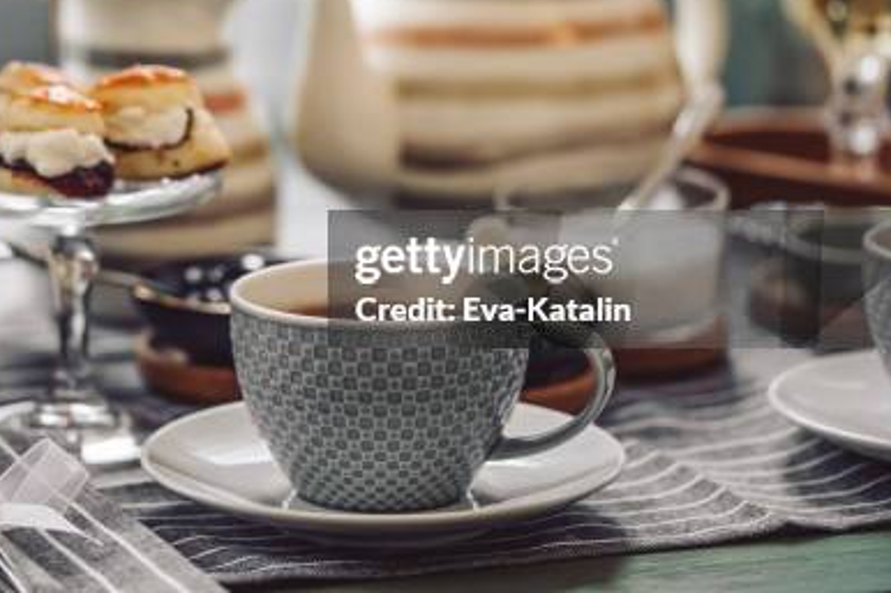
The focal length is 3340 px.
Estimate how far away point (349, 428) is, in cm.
115.4
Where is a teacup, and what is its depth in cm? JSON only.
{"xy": [379, 395], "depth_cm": 115.1}
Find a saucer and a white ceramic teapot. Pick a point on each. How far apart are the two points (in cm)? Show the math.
Saucer: pixel (266, 492), depth ≈ 118.4 cm
White ceramic teapot: pixel (495, 28), depth ≈ 150.6 cm
Gap across the image ≈ 20.5 cm
Depth gap = 150.6 - 118.4 = 32.2 cm
Straight-line distance = √(gap across the image² + depth gap²) = √(20.5² + 32.2²) = 38.2 cm
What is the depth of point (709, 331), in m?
1.387
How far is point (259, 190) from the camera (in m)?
1.494
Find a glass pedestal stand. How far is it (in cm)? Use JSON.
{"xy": [70, 294], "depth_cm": 131.2}
